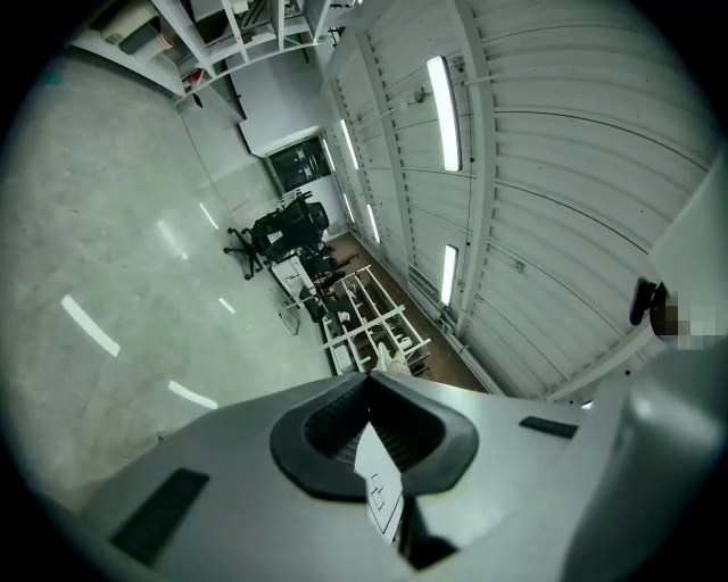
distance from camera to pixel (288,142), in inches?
155.5
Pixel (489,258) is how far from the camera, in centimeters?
206.7
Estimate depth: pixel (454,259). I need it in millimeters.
2240
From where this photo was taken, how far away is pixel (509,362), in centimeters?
235.8
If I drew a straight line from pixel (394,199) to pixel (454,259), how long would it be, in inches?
92.4
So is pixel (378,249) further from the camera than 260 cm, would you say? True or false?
True.
